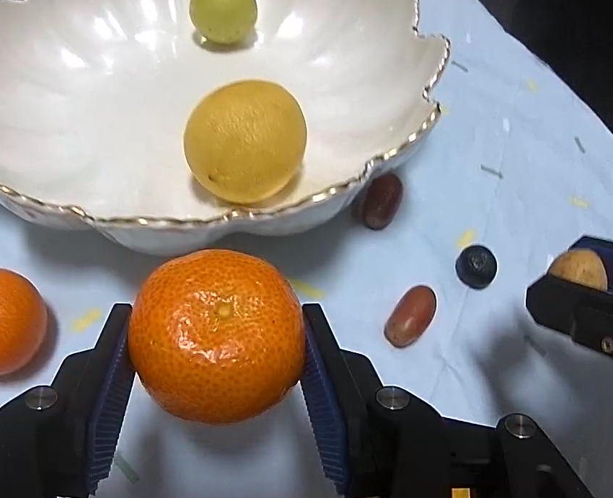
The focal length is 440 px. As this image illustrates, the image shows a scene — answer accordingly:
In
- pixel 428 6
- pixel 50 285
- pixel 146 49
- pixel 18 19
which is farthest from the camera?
pixel 428 6

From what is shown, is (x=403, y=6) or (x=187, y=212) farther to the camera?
(x=403, y=6)

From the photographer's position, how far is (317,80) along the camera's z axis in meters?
0.278

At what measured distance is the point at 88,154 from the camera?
22.1 cm

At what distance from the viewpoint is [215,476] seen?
0.498ft

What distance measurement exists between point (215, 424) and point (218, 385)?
14mm

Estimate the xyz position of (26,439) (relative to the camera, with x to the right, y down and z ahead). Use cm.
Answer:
(-4.5, 3.4, 5.9)

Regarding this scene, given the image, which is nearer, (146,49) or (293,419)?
(293,419)

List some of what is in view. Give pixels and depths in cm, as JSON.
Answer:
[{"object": "blueberry", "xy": [476, 268], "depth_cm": 21.0}, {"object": "dark red grape", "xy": [382, 201], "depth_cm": 22.1}, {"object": "lighter red grape", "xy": [411, 316], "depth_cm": 18.7}, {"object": "worktop", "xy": [544, 160], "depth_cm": 26.9}, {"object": "large mandarin", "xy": [216, 334], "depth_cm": 9.4}, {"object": "lemon", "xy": [245, 140], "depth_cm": 17.7}]

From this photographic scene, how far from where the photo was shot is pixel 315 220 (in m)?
0.166

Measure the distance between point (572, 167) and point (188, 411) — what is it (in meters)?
0.289

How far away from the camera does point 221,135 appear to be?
0.176 meters

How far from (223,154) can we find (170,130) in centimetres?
8.2

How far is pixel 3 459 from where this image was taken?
2.10 inches

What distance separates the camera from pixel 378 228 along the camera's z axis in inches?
8.85

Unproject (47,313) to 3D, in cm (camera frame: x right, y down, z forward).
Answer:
(-11.4, 3.2, 17.3)

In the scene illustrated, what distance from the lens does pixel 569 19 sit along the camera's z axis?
56.3cm

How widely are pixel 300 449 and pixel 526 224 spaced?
17.5 centimetres
